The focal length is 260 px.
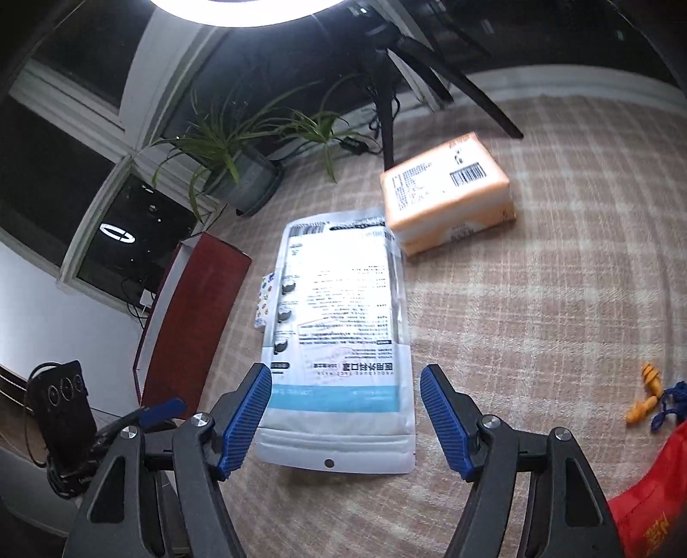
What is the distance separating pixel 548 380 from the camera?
13.2cm

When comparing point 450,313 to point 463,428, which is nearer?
point 463,428

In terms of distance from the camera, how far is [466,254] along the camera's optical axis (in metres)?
0.206

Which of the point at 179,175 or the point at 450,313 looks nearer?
the point at 450,313

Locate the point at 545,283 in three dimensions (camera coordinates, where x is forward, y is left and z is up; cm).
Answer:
(15.5, -14.8, 1.0)

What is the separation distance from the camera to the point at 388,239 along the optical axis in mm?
253

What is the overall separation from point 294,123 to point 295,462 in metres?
0.420

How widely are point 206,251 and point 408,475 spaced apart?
389 mm

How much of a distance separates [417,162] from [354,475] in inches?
11.21

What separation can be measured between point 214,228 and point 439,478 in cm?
74.0

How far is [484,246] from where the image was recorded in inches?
7.78

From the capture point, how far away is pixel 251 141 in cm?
44.2

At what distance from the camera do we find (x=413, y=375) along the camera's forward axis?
0.196 meters

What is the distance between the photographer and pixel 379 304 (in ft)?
0.712

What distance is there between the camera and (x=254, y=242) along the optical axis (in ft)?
1.497

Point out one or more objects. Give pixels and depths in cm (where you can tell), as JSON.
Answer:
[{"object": "mask packet", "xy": [338, 334], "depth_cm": 20.5}, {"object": "blue cord", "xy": [678, 394]}, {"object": "orange tissue pack", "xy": [445, 192], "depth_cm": 18.7}, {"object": "red cloth bag", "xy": [644, 488]}]

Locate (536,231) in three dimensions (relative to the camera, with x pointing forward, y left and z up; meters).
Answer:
(0.171, -0.157, 0.053)

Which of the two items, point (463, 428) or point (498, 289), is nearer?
point (463, 428)
